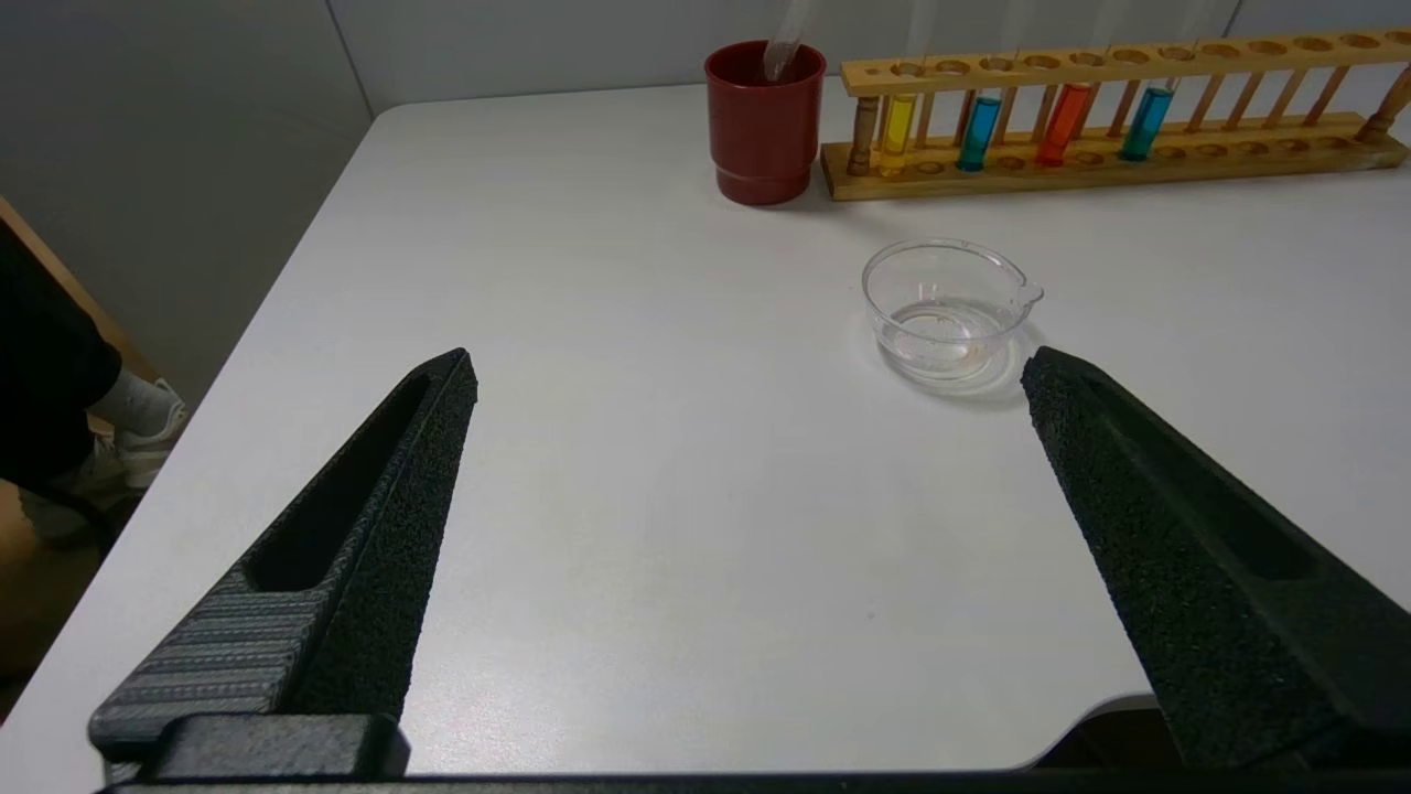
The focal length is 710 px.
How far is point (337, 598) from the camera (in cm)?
7.4
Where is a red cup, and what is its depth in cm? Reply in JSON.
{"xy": [762, 111], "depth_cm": 46.2}
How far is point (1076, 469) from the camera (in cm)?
10.8
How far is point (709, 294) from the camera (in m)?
0.439
